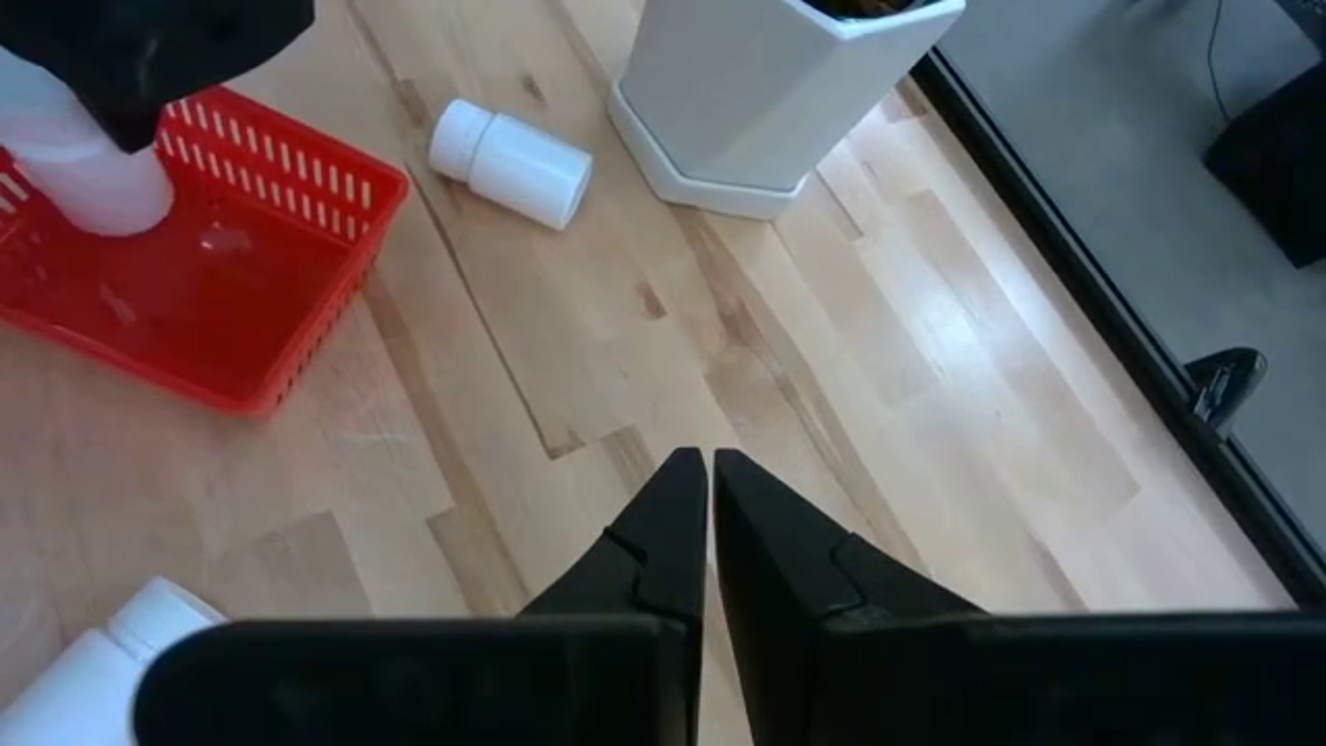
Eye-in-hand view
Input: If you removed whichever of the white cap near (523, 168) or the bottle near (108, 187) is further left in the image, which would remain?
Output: The white cap
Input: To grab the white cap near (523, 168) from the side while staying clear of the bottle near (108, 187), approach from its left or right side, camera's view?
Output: Right
